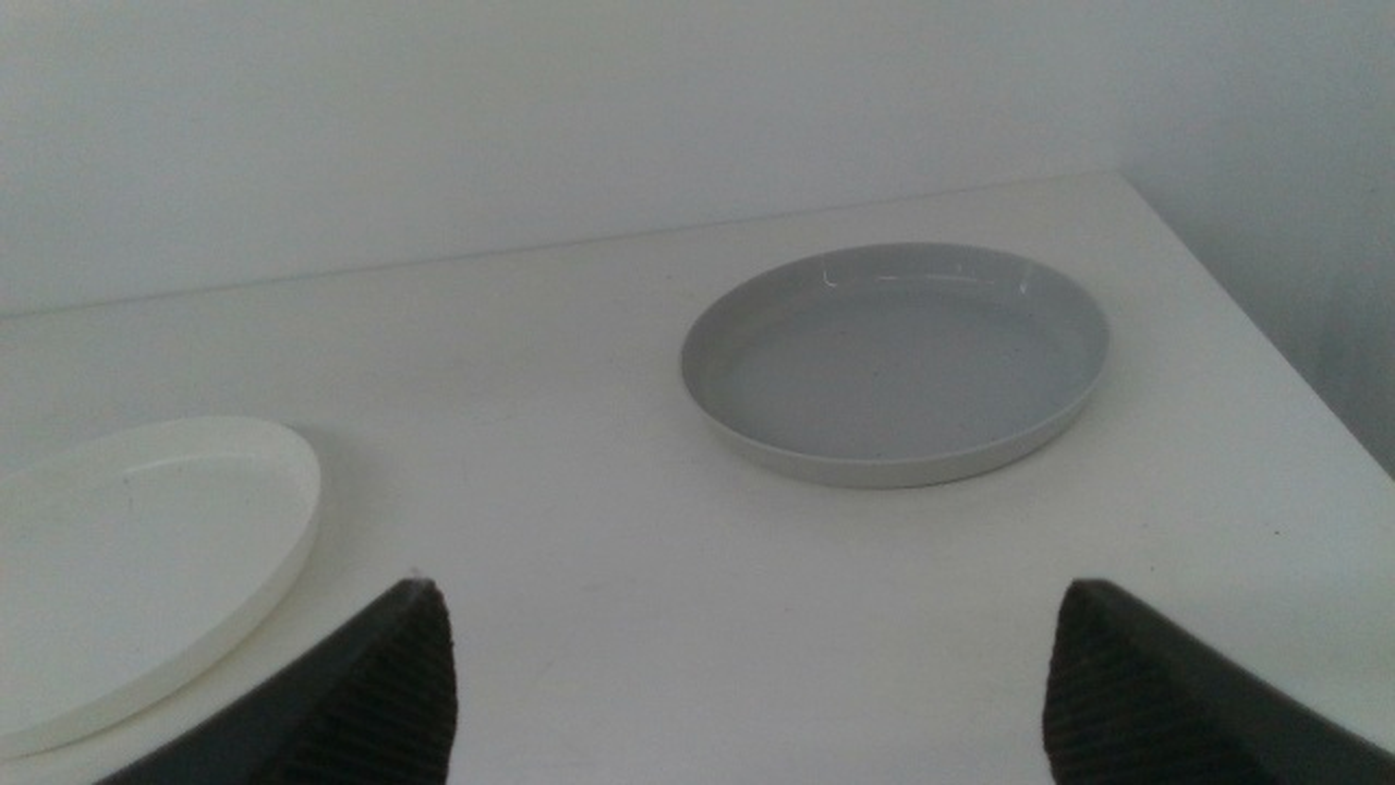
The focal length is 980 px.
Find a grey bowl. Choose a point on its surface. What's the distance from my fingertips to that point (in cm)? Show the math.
Where the fingertips would meet: at (753, 653), depth ≈ 11.9 cm
Grey bowl: at (894, 358), depth ≈ 45.2 cm
Ahead = object depth − fingertip depth = 45.2 − 11.9 = 33.3 cm
Right of the fingertips ≈ 8.3 cm
Down from the fingertips ≈ -4.6 cm
Straight-line distance = √(ahead² + right² + down²) = √(33.3² + 8.3² + (-4.6)²) = 34.6 cm
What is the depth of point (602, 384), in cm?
47.8
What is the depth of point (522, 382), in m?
0.49
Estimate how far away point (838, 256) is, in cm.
51.0
